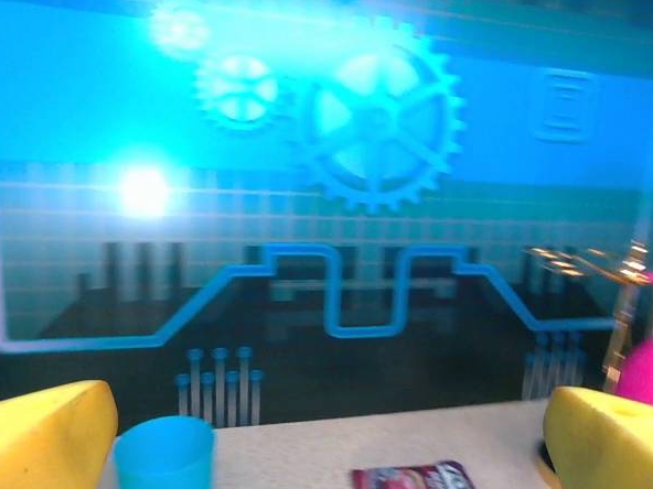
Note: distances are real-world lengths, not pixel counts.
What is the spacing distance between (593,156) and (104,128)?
2.593 ft

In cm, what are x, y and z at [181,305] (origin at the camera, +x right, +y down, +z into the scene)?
(-21.4, 9.1, 63.1)

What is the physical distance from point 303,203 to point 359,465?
0.39m

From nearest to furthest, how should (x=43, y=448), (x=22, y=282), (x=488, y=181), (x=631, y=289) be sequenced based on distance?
(x=43, y=448) → (x=631, y=289) → (x=22, y=282) → (x=488, y=181)

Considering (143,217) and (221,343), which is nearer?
(143,217)

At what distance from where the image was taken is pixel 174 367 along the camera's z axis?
642mm

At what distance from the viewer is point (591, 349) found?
820 millimetres

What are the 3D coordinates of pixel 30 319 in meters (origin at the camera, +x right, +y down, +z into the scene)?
(-0.412, 0.105, 0.587)

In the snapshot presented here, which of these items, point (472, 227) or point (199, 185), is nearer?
point (199, 185)

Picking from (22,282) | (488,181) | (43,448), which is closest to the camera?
(43,448)

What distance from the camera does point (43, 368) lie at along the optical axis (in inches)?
23.64

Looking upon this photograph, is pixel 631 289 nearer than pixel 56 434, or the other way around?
pixel 56 434

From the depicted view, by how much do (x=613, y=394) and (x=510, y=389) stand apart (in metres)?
0.32

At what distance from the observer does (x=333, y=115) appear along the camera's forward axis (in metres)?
0.64

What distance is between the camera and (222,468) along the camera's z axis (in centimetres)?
57.7

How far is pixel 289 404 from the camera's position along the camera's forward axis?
69.1 cm

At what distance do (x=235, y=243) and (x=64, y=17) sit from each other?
0.36 m

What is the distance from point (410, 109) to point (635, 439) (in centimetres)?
64.9

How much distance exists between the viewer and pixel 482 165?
2.326ft

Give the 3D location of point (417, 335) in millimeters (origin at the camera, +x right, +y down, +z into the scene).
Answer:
(154, 154, 727)

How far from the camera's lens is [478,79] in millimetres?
683

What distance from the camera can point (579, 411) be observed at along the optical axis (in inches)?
3.20

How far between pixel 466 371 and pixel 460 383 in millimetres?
24
